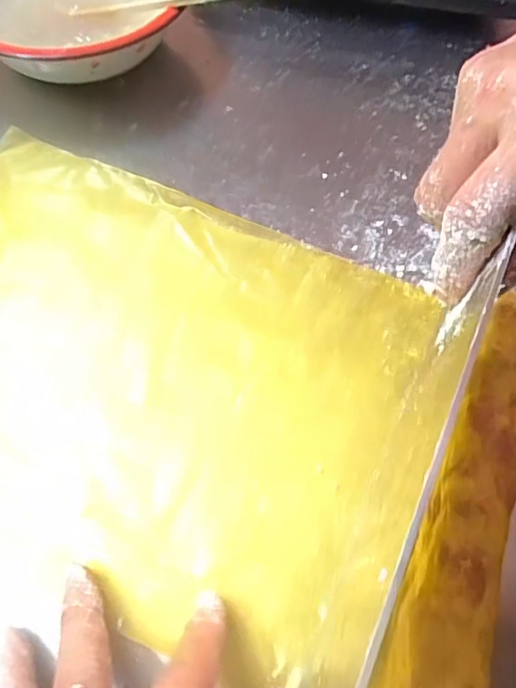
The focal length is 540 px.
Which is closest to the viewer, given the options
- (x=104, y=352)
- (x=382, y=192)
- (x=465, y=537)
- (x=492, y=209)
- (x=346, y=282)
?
(x=492, y=209)

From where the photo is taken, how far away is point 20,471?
24.8 cm

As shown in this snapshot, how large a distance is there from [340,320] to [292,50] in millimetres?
236

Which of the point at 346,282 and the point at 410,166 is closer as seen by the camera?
the point at 346,282

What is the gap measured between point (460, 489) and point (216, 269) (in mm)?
165

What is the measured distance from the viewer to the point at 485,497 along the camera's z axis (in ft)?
0.737

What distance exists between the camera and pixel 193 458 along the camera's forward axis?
0.255 metres

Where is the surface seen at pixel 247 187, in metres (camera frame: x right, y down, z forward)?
(-0.007, -0.098, 0.334)

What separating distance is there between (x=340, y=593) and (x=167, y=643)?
0.238ft

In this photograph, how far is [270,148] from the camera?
0.351m

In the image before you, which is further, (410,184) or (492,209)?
(410,184)

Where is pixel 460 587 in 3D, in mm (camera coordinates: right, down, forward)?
(75, 90, 211)

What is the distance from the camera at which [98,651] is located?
0.641ft

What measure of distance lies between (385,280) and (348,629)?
0.572 feet

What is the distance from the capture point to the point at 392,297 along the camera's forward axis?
11.96 inches

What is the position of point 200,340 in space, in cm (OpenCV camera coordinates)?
(-3.0, -0.2, 28.1)

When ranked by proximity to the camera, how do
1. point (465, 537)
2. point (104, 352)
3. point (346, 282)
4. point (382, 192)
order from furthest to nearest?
1. point (382, 192)
2. point (346, 282)
3. point (104, 352)
4. point (465, 537)

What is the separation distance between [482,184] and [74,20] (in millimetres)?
333

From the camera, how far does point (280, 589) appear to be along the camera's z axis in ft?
0.769

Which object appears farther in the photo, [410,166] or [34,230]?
[410,166]

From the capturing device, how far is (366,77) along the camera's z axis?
1.286ft

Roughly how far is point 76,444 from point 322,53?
33.4 cm

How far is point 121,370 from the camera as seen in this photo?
0.880 ft
